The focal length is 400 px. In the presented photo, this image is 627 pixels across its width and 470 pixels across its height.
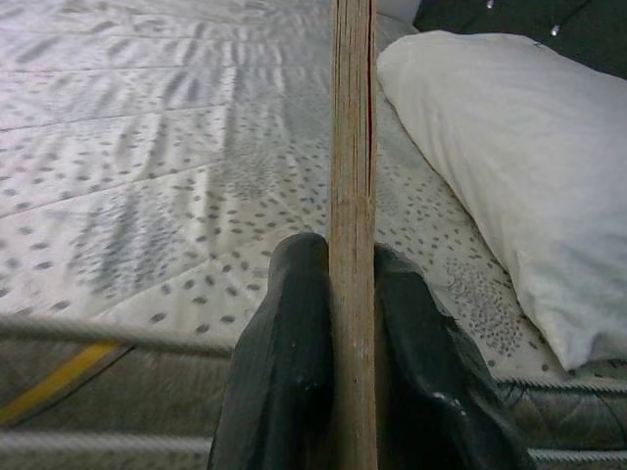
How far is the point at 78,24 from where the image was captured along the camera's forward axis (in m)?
0.527

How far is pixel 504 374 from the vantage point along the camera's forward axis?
0.308m

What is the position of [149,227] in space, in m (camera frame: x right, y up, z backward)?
(-0.125, 0.005, -0.296)

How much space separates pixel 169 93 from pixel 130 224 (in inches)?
9.32

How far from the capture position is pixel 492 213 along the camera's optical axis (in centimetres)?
40.9

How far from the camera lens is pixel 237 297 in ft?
0.901

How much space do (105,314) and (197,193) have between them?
0.138 meters

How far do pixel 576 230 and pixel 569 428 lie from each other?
0.163 m

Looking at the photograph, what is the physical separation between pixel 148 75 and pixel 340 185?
0.489 m

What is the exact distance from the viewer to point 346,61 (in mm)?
87

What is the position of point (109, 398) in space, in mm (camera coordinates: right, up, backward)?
(-124, -97, -236)

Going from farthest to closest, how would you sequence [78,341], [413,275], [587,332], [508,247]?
[508,247]
[587,332]
[78,341]
[413,275]

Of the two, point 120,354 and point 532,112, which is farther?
point 532,112

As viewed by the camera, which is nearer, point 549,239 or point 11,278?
point 11,278

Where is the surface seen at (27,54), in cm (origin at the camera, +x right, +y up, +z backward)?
(-30.9, 19.2, -42.5)

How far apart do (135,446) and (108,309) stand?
0.310ft

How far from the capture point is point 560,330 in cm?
32.1

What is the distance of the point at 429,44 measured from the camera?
0.679 meters

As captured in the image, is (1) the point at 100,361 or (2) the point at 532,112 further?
(2) the point at 532,112

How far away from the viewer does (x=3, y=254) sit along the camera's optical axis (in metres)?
0.243

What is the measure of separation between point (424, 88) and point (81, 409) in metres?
0.571

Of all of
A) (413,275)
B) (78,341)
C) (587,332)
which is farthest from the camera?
(587,332)

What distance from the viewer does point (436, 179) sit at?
1.797ft
